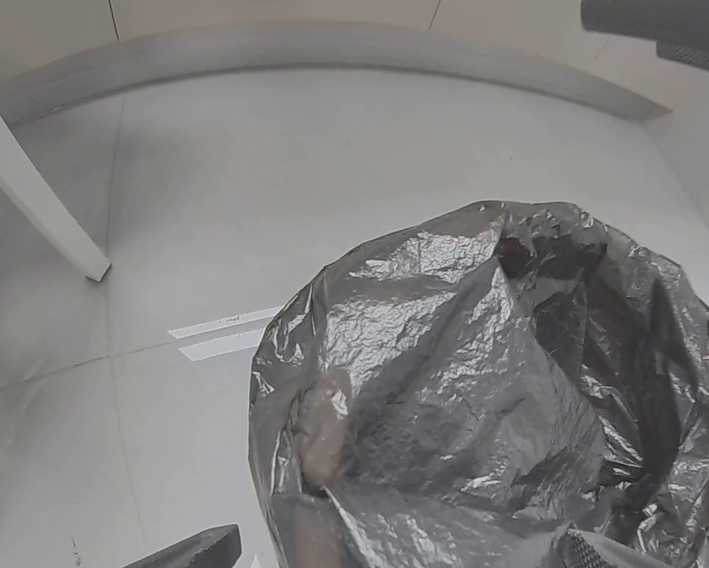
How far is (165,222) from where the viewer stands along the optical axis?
393 mm

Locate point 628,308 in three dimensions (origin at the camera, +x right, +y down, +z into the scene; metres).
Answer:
(0.137, 0.006, 0.143)

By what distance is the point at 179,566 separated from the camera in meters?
0.057

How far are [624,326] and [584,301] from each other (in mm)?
28

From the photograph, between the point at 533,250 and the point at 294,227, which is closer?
the point at 533,250

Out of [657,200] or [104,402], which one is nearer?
[104,402]

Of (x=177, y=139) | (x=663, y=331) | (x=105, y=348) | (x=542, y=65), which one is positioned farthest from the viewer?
(x=542, y=65)

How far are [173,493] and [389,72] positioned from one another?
722 mm

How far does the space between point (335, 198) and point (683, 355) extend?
0.395m

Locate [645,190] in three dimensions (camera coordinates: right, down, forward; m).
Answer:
(0.665, -0.255, 0.654)

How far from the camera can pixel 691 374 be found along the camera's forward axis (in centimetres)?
12.0

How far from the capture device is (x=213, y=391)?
12.28 inches

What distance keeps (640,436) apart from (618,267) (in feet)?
0.314

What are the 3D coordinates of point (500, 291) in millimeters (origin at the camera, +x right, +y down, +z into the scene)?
(44, 1, 101)

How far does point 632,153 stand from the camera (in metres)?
0.728

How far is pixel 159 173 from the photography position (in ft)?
1.403

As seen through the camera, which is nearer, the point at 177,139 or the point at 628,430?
the point at 628,430

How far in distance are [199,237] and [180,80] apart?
342 millimetres

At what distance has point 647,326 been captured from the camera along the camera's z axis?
14.0 centimetres

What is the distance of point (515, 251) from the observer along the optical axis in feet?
0.401

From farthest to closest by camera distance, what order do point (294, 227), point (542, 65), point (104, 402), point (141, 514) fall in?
1. point (542, 65)
2. point (294, 227)
3. point (104, 402)
4. point (141, 514)

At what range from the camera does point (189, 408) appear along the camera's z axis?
0.300m

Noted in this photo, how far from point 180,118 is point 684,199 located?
1.160 m
